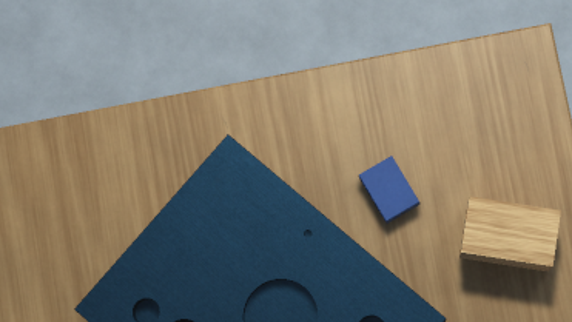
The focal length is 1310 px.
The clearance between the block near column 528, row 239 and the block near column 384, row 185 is 0.04 m.
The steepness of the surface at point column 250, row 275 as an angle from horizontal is 0°.
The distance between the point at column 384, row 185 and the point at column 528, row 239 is 0.12 m.
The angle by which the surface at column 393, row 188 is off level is 0°.
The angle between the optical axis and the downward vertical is 12°.
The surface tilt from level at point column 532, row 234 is 0°.
